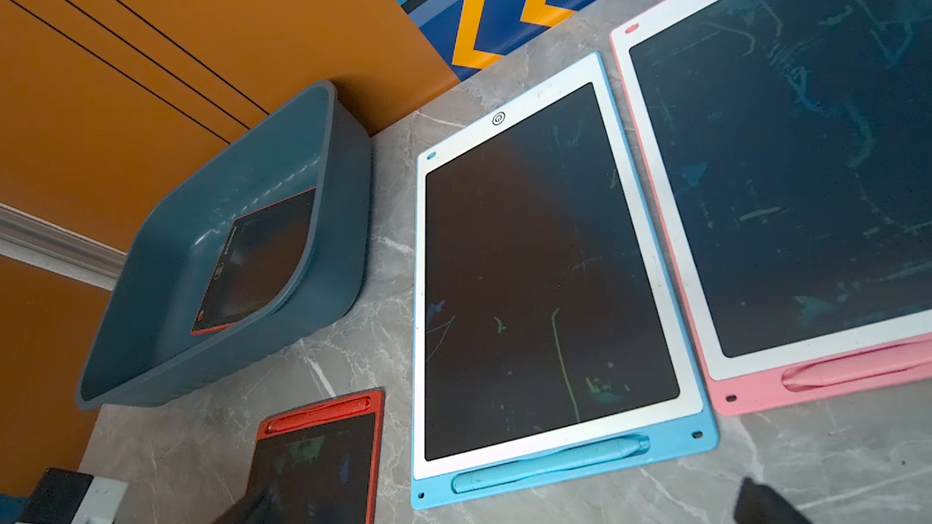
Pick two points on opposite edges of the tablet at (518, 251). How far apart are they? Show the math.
Real size: about 28.4 cm
Edges: (489, 113), (566, 478)
Size in pixels = sqrt((566 - 489)^2 + (478 - 113)^2) = 373 px
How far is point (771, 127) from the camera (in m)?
0.27
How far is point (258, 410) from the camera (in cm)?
42.5
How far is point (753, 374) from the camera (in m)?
0.23
